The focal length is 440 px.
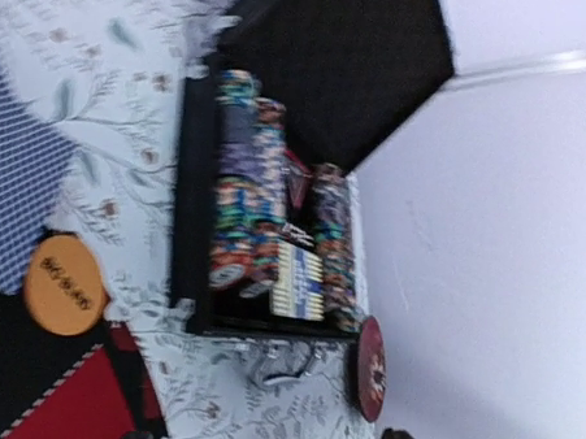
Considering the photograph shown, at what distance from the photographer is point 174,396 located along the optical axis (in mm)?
257

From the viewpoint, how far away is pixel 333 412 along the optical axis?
0.498 meters

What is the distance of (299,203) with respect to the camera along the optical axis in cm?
44.1

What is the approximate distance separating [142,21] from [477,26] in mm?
545

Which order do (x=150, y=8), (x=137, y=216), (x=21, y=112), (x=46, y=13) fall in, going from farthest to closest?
(x=150, y=8), (x=137, y=216), (x=46, y=13), (x=21, y=112)

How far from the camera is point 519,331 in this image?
0.652m

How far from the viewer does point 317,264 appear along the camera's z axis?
17.13 inches

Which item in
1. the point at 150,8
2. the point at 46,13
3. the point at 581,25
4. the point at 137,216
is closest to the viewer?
the point at 46,13

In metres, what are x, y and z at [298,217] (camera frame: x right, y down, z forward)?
(0.005, -0.002, 0.436)

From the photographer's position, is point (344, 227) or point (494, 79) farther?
point (494, 79)

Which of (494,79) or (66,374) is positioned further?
(494,79)

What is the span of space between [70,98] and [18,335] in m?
0.130

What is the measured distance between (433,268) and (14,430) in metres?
0.687

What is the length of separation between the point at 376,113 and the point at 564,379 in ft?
1.733

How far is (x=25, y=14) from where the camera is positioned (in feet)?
0.616

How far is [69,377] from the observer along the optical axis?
0.610ft

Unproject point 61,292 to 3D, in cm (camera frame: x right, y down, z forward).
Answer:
(-11.0, 3.5, 18.9)

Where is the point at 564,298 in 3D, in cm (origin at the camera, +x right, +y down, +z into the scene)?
(44.8, 12.6, 62.8)

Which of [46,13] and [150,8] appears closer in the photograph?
[46,13]

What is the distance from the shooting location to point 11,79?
0.179 metres

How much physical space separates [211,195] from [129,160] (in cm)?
5.6

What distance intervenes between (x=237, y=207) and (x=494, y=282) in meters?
0.555

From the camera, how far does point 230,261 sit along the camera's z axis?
278mm
